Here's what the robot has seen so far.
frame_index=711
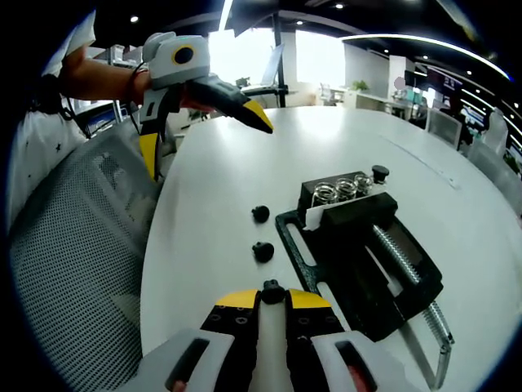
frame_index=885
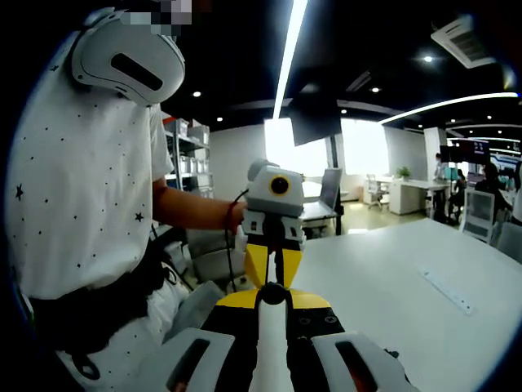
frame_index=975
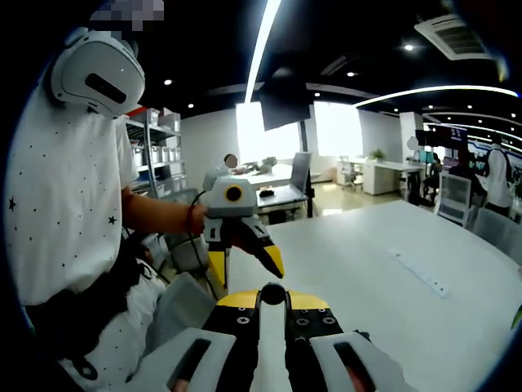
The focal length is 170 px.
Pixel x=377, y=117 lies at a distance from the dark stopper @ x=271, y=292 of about 649.1 cm.
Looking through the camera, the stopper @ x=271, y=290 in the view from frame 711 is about 11.8 cm away.
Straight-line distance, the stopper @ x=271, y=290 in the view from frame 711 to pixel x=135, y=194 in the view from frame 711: 26.3 cm.
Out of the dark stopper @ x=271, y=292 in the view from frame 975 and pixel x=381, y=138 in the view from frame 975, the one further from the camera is pixel x=381, y=138 in the view from frame 975.
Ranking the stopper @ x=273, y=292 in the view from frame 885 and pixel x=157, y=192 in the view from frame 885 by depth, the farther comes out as pixel x=157, y=192 in the view from frame 885.
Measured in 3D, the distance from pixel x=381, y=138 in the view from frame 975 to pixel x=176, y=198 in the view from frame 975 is 603.9 cm.
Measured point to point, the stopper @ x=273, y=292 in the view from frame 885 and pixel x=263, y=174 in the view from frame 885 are 15.7 cm apart.
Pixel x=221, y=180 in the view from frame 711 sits 26.2 cm from the camera.
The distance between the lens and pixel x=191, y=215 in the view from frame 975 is 34.2 cm.
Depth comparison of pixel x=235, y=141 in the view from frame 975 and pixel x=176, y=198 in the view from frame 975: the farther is pixel x=235, y=141 in the view from frame 975.
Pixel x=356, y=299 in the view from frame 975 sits 37.7 cm from the camera.
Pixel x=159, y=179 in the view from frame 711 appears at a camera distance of 28.3 cm.
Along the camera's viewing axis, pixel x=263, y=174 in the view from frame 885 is 22.9 cm out.
